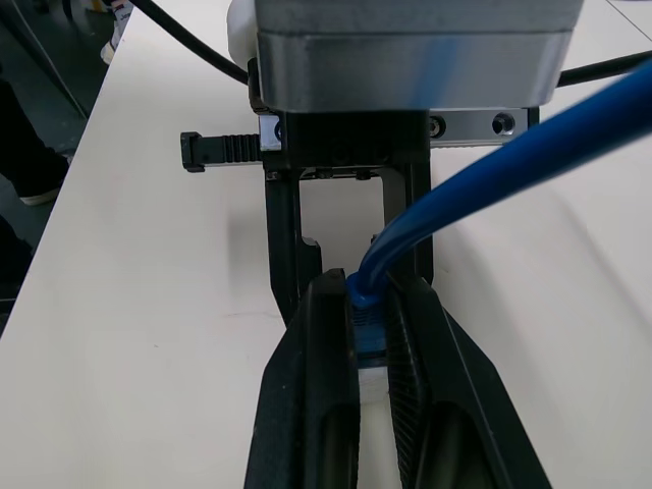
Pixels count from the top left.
From the viewpoint of this photo, point x=380, y=285 is 8.3 cm away.
From point x=301, y=249 to point x=425, y=69 it is 6.1 cm.
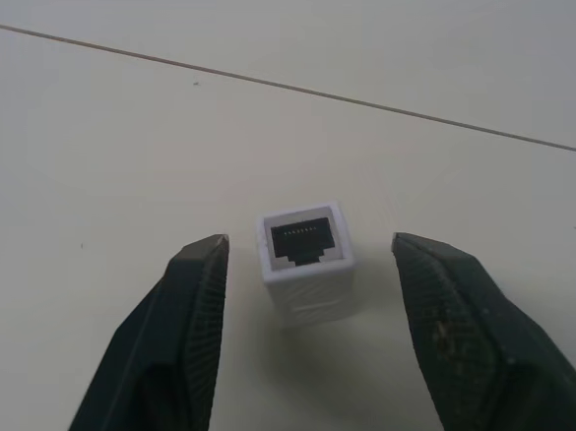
From the viewpoint of this photo, the white coupler seen at x=305, y=259 is 9.7 cm away.
From the white coupler seen at x=305, y=259 to point x=294, y=251 it is 0.4 cm.
